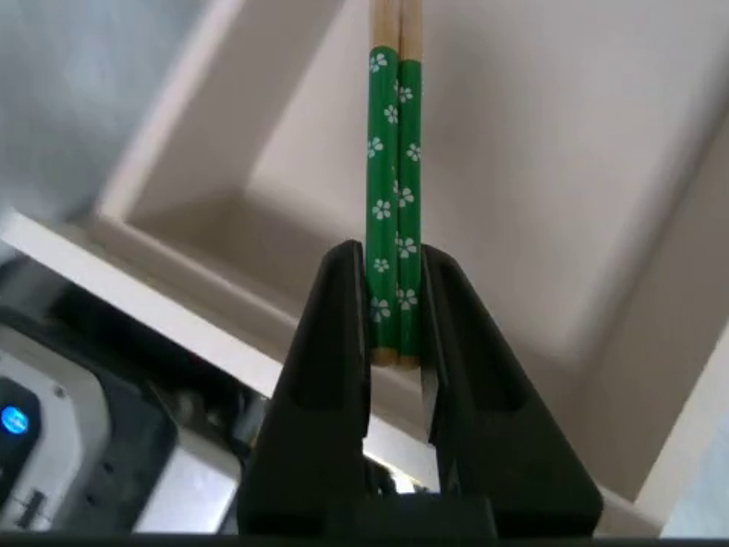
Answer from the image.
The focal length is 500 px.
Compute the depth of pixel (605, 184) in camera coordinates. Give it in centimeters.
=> Approx. 38.3cm.
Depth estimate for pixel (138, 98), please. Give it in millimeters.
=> Approx. 814mm.
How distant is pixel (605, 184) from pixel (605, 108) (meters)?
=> Approx. 0.059m.
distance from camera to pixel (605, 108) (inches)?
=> Approx. 15.2in.
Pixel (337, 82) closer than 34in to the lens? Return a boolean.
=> True
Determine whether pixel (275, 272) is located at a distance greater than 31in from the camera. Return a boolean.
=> False
